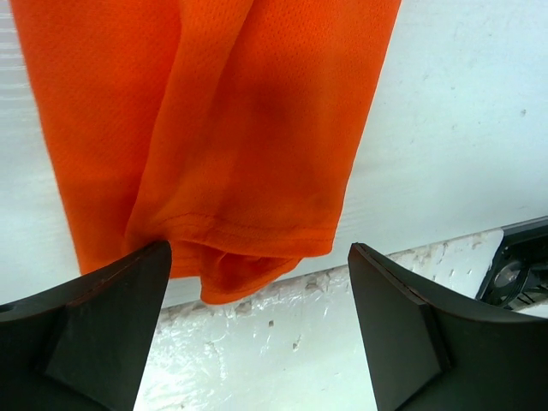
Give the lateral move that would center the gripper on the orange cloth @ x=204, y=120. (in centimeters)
left: 1.6 centimeters
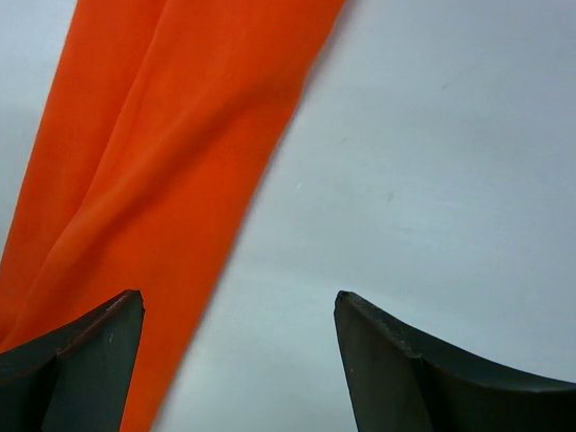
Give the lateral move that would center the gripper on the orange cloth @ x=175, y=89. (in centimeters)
left: 3.6 centimeters
